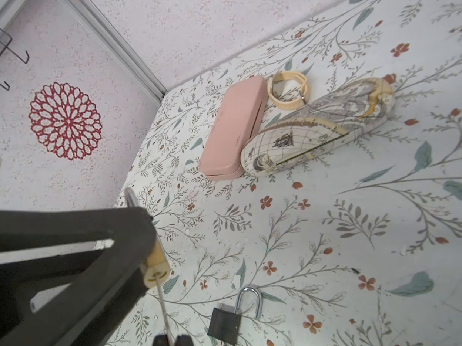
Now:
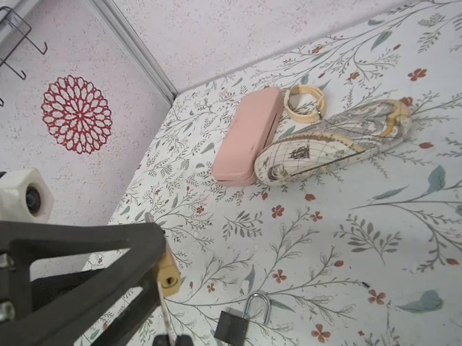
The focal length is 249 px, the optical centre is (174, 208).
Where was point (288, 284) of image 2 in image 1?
[279, 276]
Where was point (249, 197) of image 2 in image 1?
[238, 190]
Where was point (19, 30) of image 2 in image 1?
[0, 41]
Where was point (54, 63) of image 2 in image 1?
[38, 71]
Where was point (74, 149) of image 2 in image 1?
[65, 156]
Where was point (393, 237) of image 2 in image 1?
[381, 219]
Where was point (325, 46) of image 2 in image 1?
[307, 30]
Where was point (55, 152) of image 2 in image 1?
[46, 160]
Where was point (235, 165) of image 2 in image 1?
[222, 158]
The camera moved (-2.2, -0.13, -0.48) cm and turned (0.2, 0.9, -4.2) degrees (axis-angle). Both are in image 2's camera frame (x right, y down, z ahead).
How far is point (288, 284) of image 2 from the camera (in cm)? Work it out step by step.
In image 1: (279, 276)
Lens distortion: small
Without the rotation = (279, 276) rotated by (-0.2, -0.9, 4.2) degrees = (269, 284)
Shift in x = 269 - 288 = -19 px
Pixels from centre = 269 - 174 = 95 px
Depth = (focal length · move right - pixels from centre · move ahead) / shift = (249 · (-2.2) - 95 · (-0.48)) / (-19) = (-547.8 - (-45.6)) / (-19) = -502.2 / (-19) = 26.4 cm
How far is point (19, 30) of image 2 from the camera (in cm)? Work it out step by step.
In image 1: (0, 41)
Lens distortion: small, but non-square pixels can throw off triangulation
Depth by eye ≈ 48.6 cm
